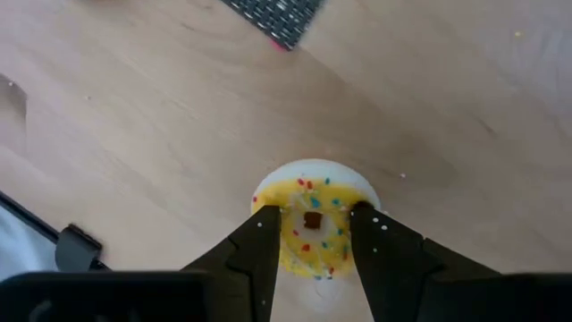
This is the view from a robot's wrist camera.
pixel (455,175)–pixel (126,196) distance (centimeters): 14.9
viewer distance to pixel (455,175) (centimeters): 9.2
pixel (478,94) depth value (centimeters): 8.0
Euclidean distance pixel (330,254) to pixel (26,227) (centimeters): 21.0
pixel (330,254) observed depth (centimeters): 10.4
pixel (286,277) distance from pixel (402,173) (centimeters): 7.7
nearest to cam (pixel (26,227)|pixel (402,173)): pixel (402,173)
